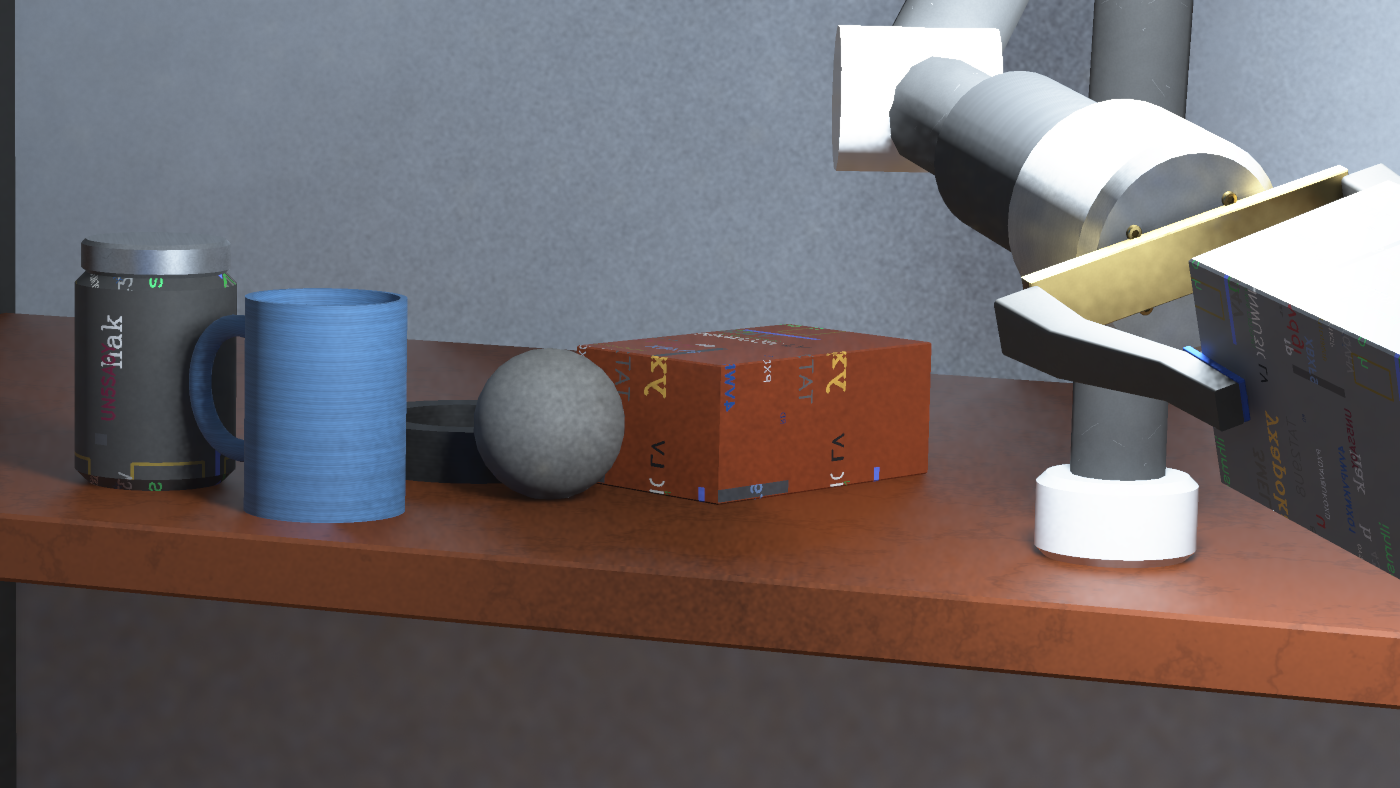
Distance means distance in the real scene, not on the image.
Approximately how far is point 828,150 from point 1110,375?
3.653 feet

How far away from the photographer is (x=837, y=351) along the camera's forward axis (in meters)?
1.77

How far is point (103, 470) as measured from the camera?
5.657 feet

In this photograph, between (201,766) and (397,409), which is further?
(201,766)

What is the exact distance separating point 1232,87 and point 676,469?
0.55 metres

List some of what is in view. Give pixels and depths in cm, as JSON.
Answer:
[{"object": "ball", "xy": [549, 423], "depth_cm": 169.1}, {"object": "mug", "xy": [314, 403], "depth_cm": 164.5}]

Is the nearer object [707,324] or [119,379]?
[119,379]

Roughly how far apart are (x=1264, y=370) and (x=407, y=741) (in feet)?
4.43

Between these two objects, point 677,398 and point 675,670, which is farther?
point 675,670

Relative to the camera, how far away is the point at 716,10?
2.24 meters

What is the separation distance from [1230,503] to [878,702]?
0.53 metres

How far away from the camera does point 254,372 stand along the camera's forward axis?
165.8 cm

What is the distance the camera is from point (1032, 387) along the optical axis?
2150 millimetres

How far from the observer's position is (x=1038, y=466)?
185.8cm

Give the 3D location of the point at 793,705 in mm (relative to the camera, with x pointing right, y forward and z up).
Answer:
(56, 2275, -185)

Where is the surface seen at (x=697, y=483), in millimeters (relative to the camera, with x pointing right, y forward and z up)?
(-1, 1729, -40)

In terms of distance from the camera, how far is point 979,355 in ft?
7.25

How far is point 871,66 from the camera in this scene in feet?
4.37
